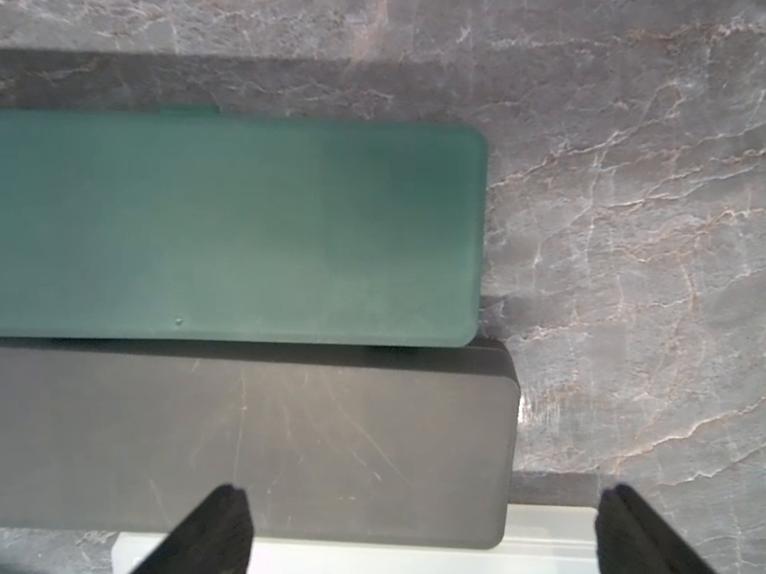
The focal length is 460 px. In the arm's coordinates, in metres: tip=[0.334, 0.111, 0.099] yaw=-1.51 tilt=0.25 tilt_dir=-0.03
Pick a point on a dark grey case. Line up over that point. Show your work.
Dark grey case: at (219, 422)
Spot straight below the gripper: (414, 378)
Error right in the picture ~ -0.065 m
Error up in the picture ~ -0.015 m
Picture right, in the arm's axes = (cos(yaw), sin(yaw)) = (cos(-1.51), sin(-1.51)) = (0.061, -0.998)
Picture up, in the arm's axes = (-sin(yaw), cos(yaw)) = (0.998, 0.061)
Move = error right * picture right + error up * picture up = -0.065 * (0.061, -0.998) + (-0.015) * (0.998, 0.061) = (-0.019, 0.064) m
New position = tip + move = (0.334, 0.111) + (-0.019, 0.064) = (0.315, 0.175) m
Distance to move = sqrt((-0.019)**2 + 0.064**2) = 0.067 m
Lined up already (within 0.02 m)? 0.067 >= 0.02, so no
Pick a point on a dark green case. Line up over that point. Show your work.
Dark green case: at (169, 222)
Spot straight below the gripper: (414, 378)
Error right in the picture ~ -0.074 m
Error up in the picture ~ 0.049 m
Picture right, in the arm's axes = (cos(yaw), sin(yaw)) = (cos(-1.51), sin(-1.51)) = (0.061, -0.998)
Picture up, in the arm's axes = (-sin(yaw), cos(yaw)) = (0.998, 0.061)
Move = error right * picture right + error up * picture up = -0.074 * (0.061, -0.998) + 0.049 * (0.998, 0.061) = (0.044, 0.077) m
New position = tip + move = (0.334, 0.111) + (0.044, 0.077) = (0.378, 0.188) m
Distance to move = sqrt(0.044**2 + 0.077**2) = 0.089 m
Lined up already (within 0.02 m)? 0.089 >= 0.02, so no
